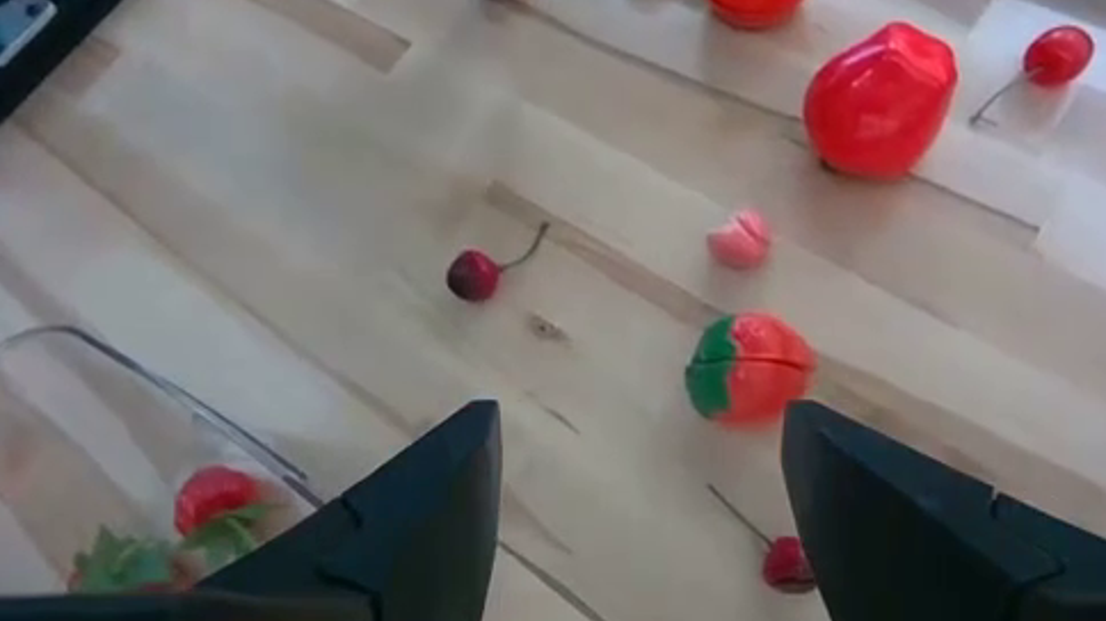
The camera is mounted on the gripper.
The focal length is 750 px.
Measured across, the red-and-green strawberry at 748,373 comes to 4.2 cm.
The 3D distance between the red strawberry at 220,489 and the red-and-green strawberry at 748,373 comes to 22.0 cm.
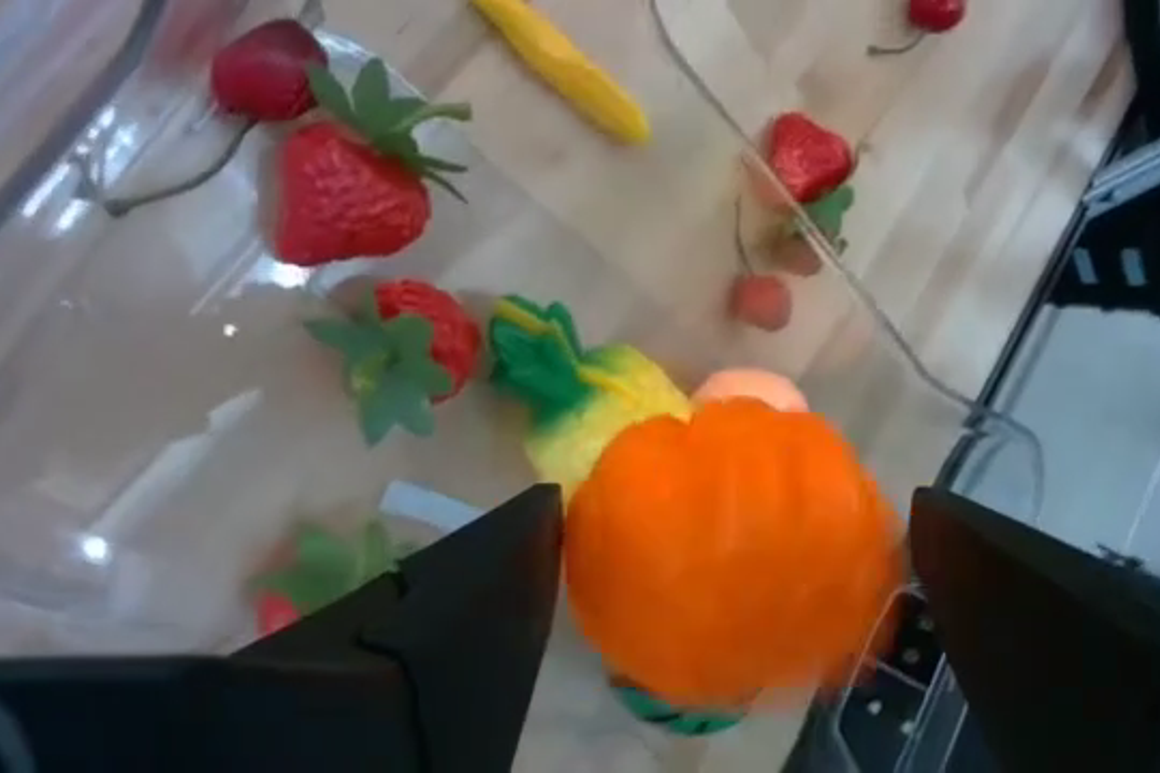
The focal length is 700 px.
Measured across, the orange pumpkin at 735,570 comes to 4.6 cm.
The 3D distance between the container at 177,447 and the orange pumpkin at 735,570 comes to 14.6 cm.
